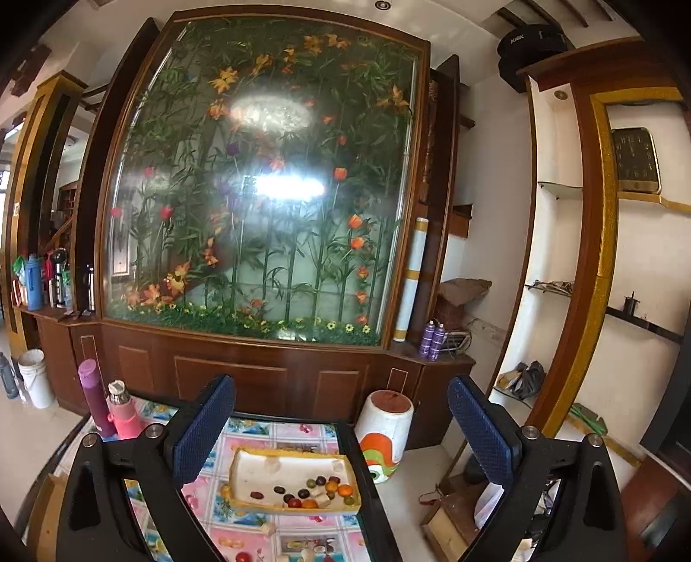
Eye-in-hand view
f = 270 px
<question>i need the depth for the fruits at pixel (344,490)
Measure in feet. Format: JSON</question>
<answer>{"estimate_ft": 1.7}</answer>
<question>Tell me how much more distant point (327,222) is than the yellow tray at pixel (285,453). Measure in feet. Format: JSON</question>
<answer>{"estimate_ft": 2.6}</answer>
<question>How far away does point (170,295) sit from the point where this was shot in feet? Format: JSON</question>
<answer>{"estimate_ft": 4.1}</answer>
